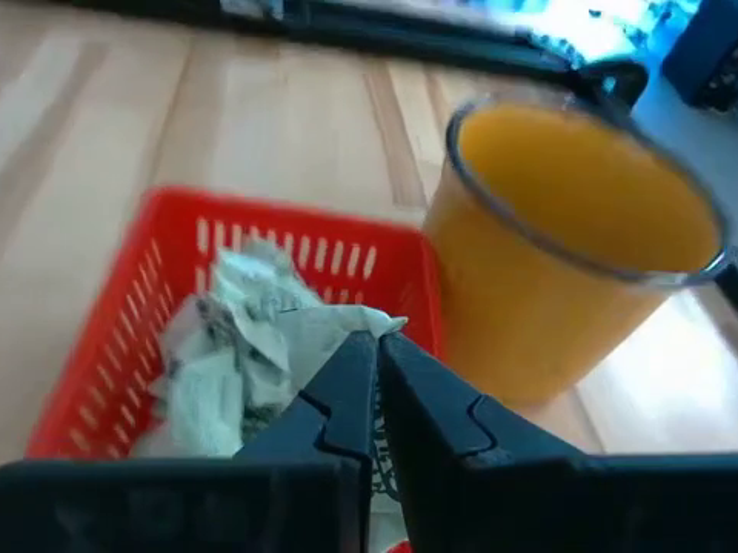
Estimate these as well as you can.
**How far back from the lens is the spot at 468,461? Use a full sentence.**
The range from the camera to the spot at 468,461 is 2.3 inches.

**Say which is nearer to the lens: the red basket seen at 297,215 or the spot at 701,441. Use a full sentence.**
Comparing how far the red basket seen at 297,215 and the spot at 701,441 are from the camera, the nearer is the red basket seen at 297,215.

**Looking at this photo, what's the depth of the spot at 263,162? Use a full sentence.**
Measured from the camera, the spot at 263,162 is 12.1 inches away.

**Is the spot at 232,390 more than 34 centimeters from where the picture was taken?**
no

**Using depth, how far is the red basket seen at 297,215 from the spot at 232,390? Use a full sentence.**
In the real scene, the red basket seen at 297,215 and the spot at 232,390 are separated by 3.0 inches, point to point.

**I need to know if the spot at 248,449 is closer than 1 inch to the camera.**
no

